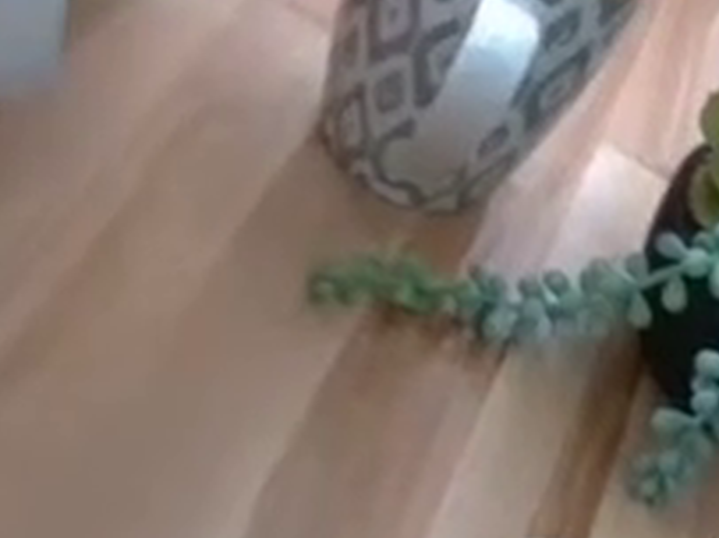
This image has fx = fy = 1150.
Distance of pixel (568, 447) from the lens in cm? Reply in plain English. Roughly 33.6 centimeters from the viewpoint.
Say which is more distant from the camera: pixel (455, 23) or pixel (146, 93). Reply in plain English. The farther one is pixel (146, 93).
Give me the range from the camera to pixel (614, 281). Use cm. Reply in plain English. Looks like 32.9 centimeters.
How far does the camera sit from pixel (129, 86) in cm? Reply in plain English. That's 37.0 centimeters.
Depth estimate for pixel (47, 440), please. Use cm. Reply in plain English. It's about 28.5 centimeters away.
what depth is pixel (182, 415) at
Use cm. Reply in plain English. 30.2 centimeters.
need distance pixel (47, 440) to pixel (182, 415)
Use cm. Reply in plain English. My estimate is 3.3 centimeters.
